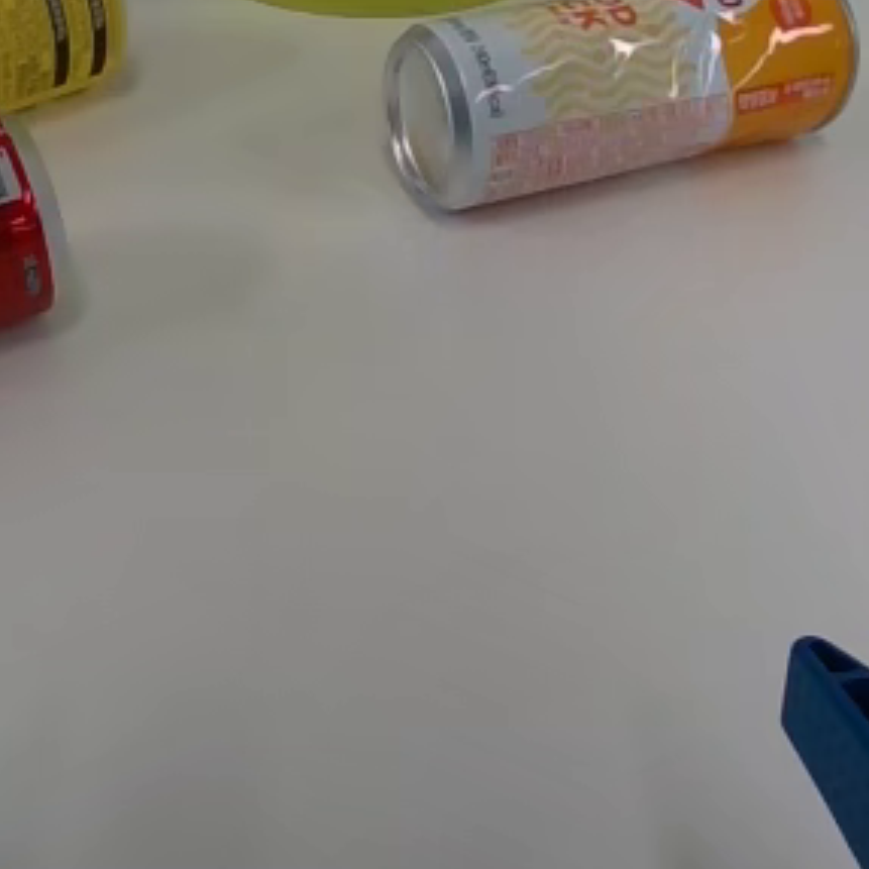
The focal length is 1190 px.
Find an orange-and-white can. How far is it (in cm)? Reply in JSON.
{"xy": [458, 113], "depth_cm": 31.2}
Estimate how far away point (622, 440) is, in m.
0.272
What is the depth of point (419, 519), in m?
0.253
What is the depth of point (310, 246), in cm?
33.2
